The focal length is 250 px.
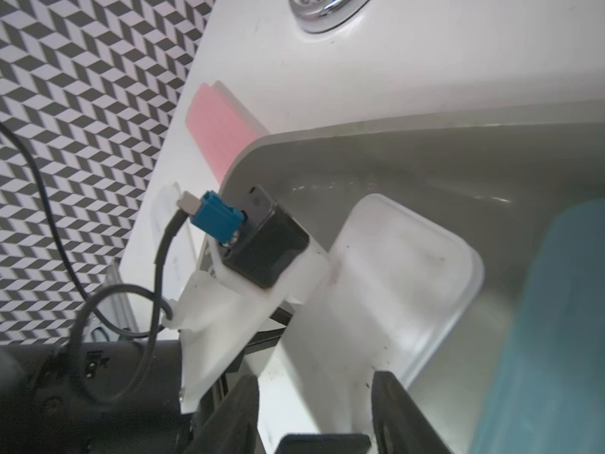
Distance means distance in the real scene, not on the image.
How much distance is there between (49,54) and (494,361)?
2.197ft

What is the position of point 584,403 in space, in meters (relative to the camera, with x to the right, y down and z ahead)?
(0.131, 0.077, 0.120)

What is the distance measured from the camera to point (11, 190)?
44.3 cm

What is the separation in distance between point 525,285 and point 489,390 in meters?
0.06

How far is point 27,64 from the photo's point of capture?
0.39 m

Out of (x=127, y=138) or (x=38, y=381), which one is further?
(x=127, y=138)

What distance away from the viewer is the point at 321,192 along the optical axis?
9.42 inches

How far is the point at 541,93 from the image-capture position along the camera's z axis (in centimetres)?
16.2

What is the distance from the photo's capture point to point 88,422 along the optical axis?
0.10 metres

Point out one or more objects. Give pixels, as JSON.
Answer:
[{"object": "white pencil case", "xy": [400, 275]}]

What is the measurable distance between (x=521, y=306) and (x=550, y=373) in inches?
1.26

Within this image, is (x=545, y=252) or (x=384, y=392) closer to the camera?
(x=384, y=392)

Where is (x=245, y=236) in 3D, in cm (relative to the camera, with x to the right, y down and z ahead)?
(-2.3, 0.4, 10.4)

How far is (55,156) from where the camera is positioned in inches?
18.14

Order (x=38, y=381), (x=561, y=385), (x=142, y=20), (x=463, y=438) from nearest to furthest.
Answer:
(x=38, y=381), (x=561, y=385), (x=463, y=438), (x=142, y=20)

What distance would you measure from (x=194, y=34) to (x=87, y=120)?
0.26 m

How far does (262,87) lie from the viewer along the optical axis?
1.076ft

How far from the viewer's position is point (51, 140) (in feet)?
1.47
